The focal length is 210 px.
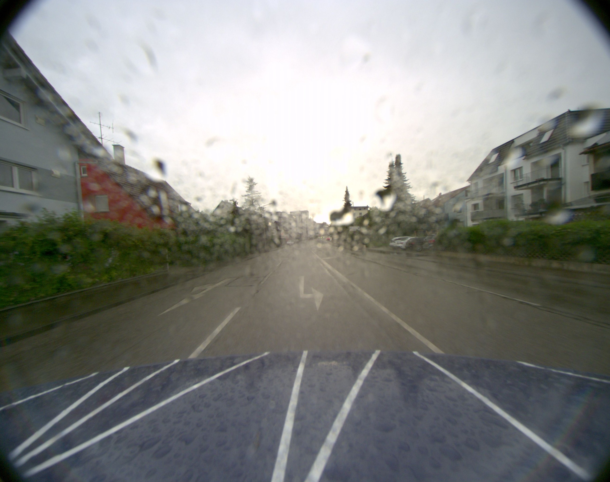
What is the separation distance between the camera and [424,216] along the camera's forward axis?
4338 cm

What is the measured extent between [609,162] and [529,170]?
21.5 ft

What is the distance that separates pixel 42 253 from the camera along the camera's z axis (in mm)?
5525

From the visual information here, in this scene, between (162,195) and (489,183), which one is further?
(489,183)

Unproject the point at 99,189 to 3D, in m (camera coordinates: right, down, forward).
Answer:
(-15.75, -4.09, 16.35)

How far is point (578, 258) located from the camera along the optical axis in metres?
7.90

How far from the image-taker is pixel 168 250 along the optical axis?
10.4m

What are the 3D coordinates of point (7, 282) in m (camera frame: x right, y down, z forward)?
(-7.03, 0.92, 5.04)

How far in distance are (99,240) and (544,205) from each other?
30662 mm

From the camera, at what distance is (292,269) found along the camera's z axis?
12844 mm

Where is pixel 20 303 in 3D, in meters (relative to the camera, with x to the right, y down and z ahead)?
(-6.99, 1.47, 5.23)

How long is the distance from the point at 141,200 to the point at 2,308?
14.5 meters

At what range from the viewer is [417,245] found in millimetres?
21305

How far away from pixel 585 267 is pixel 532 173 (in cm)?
2011

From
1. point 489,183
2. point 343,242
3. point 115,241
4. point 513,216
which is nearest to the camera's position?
point 115,241

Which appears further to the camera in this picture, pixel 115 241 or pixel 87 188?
pixel 87 188

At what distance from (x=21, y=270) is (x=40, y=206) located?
7.38 m

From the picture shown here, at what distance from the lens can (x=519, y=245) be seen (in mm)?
9891

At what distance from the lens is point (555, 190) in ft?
66.6

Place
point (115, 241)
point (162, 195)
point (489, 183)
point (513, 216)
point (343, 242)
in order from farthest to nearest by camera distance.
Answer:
point (343, 242) → point (489, 183) → point (513, 216) → point (162, 195) → point (115, 241)

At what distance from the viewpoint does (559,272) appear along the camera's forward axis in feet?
27.6

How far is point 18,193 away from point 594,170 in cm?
3357

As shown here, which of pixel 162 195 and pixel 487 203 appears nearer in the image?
pixel 162 195
